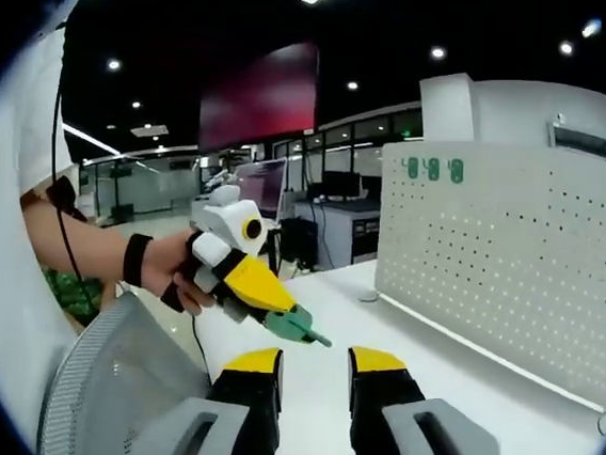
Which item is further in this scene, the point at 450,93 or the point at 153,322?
the point at 450,93

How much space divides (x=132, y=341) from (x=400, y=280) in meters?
0.511

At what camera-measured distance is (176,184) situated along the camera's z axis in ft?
16.415

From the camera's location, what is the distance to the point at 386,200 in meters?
0.491

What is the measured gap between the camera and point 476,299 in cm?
30.1

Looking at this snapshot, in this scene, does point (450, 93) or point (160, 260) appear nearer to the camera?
point (160, 260)

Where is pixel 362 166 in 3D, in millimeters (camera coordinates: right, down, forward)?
(1193, -1269, 4390)

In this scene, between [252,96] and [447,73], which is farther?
[447,73]

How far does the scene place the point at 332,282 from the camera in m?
0.622

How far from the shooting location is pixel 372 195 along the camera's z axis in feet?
12.407

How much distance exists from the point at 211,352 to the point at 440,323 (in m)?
0.447

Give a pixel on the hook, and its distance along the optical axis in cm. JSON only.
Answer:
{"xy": [294, 325], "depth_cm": 13.4}

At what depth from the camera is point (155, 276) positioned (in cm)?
20.9

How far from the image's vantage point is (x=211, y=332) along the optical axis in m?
0.384

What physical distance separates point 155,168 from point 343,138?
4642 mm

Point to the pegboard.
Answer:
(515, 257)

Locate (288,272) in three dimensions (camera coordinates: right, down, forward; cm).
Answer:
(-17.0, 52.8, 259.7)

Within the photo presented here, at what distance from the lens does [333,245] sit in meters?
2.548

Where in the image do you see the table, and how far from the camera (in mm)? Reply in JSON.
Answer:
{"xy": [440, 375], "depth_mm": 251}

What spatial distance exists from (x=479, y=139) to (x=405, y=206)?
8.506ft
